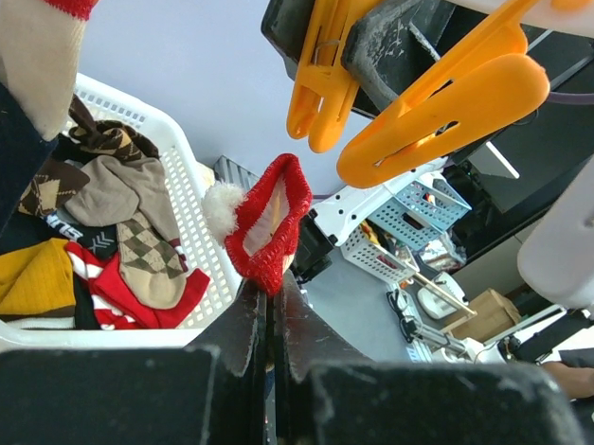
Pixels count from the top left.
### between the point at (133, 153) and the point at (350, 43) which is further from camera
The point at (133, 153)

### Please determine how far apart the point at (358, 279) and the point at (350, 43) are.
87.4 centimeters

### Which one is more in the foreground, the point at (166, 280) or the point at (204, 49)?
The point at (166, 280)

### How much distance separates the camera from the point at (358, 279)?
95.7 centimeters

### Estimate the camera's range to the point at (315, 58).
13.4 centimeters

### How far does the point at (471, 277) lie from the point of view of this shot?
414.3 centimeters

